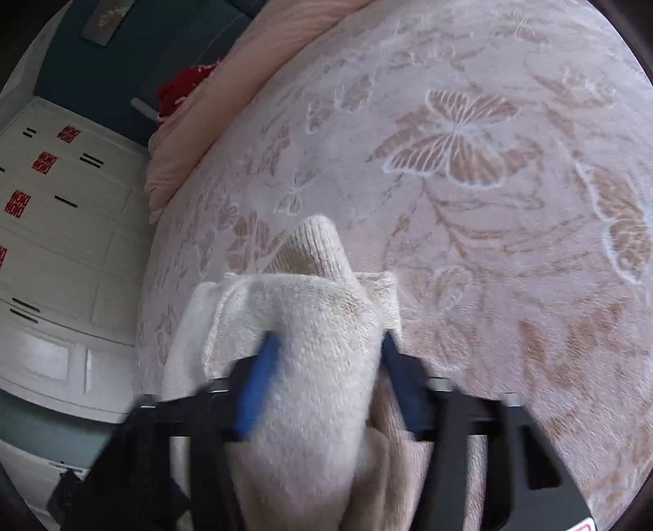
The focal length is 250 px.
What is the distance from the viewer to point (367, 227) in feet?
0.641

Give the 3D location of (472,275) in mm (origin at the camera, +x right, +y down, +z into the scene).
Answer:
(84, 0, 130)

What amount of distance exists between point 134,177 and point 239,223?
1955 millimetres

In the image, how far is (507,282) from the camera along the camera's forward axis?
0.115 meters

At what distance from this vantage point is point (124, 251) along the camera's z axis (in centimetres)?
130.7

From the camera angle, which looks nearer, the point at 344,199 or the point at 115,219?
the point at 344,199

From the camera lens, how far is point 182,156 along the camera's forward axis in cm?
77.6

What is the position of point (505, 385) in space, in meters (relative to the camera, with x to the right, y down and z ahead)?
(0.094, 0.058, 0.100)

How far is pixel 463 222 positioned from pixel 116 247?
73.64 inches

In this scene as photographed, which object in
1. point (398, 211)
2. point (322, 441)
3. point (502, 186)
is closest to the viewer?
point (322, 441)

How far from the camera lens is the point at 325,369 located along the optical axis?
103 millimetres

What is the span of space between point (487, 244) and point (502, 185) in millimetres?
45

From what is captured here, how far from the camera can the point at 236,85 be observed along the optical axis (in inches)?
24.71

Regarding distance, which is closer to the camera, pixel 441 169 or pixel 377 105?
pixel 441 169

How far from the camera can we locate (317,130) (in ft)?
1.021

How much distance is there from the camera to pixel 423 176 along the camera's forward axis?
17.5cm

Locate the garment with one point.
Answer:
[310,327]

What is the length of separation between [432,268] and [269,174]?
0.299 meters
